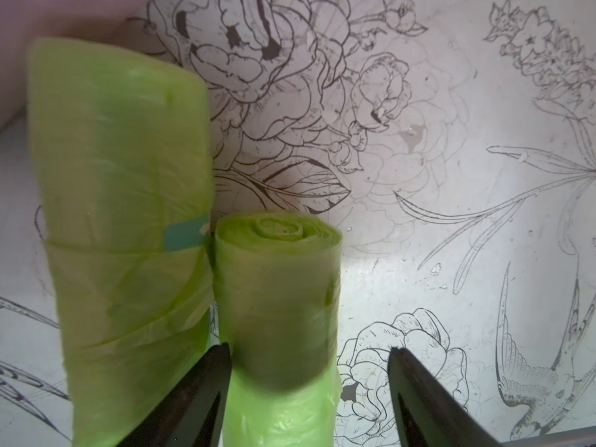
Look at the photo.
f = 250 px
Question: Which way should a wrist camera swing, right or left, to re-center its view from the fatter green roll at pixel column 120, row 193 to the thinner green roll at pixel column 279, row 294?
A. left B. right
Answer: B

Question: In a horizontally flipped copy of this photo, which side of the fatter green roll at pixel column 120, row 193 would the thinner green roll at pixel column 279, row 294 be on: left or right?
A. right B. left
Answer: B

Question: Scanning this photo from bottom to top, which of the thinner green roll at pixel column 279, row 294 or the fatter green roll at pixel column 120, row 193 do you reach last?
A. the thinner green roll B. the fatter green roll
Answer: B

